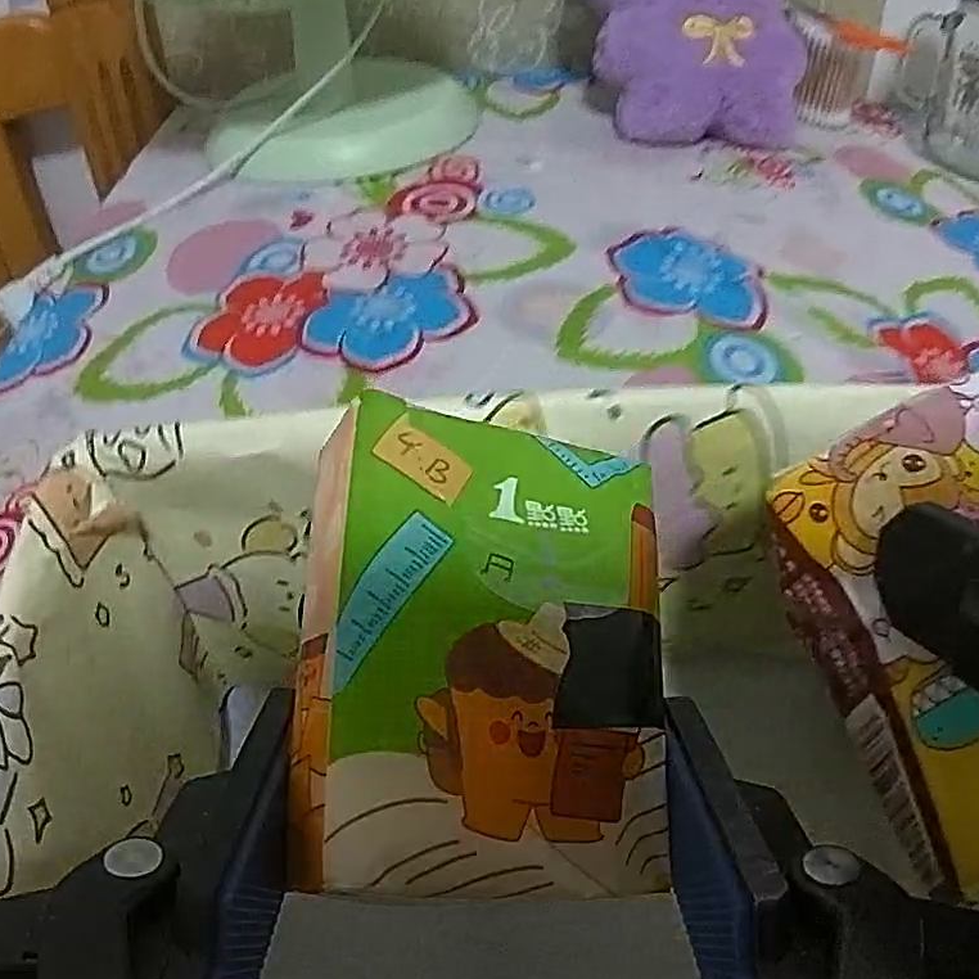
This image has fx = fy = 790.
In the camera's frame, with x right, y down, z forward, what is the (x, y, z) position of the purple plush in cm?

(13.2, -26.8, 39.8)

